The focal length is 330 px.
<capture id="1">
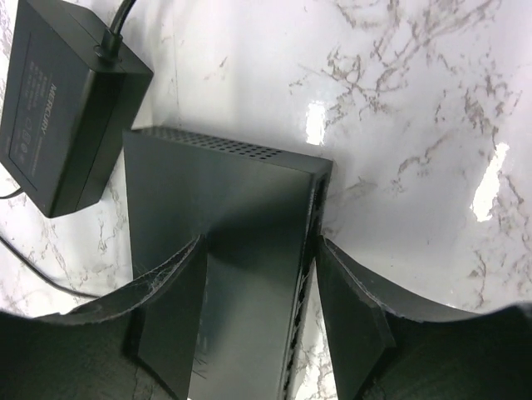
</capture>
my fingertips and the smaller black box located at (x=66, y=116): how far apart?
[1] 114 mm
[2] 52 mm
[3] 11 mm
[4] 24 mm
[1] 114 mm
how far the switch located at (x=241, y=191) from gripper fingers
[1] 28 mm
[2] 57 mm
[1] 28 mm
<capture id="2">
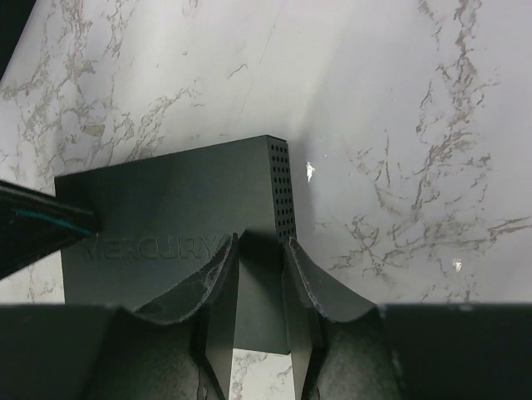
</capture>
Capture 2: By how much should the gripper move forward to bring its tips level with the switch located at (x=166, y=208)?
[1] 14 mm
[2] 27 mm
[2] 27 mm
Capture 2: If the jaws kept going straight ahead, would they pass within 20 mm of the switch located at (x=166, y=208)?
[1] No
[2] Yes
[1] No
